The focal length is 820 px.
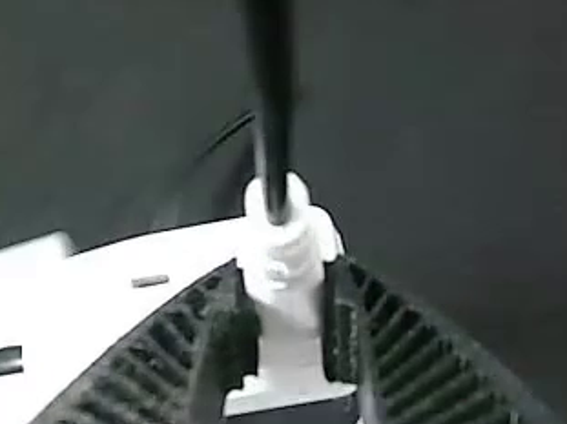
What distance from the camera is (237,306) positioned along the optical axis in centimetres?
12.6

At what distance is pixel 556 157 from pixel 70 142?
0.16 m

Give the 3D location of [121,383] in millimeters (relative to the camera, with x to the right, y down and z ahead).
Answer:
(-20, 21, 105)

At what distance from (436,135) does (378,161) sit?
2.1 centimetres

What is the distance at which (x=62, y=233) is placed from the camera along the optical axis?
266mm

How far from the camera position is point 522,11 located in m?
0.28

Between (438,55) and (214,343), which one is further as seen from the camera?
(438,55)

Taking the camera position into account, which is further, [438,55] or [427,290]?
[438,55]

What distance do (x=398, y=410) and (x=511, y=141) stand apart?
17.6 cm

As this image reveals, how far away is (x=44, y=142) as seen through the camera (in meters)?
0.28

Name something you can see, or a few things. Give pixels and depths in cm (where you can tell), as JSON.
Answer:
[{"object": "white plastic block", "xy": [46, 313]}, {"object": "small white two-prong plug", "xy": [278, 230], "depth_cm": 12.4}]

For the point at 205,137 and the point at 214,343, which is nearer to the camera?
the point at 214,343

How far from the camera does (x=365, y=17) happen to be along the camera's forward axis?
0.29 metres

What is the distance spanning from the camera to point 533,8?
28.1 cm

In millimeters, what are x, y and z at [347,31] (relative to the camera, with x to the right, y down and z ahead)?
(22, -64, 287)

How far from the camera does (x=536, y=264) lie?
9.51 inches

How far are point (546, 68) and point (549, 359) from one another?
0.10 metres

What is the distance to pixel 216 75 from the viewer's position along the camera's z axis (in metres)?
0.29
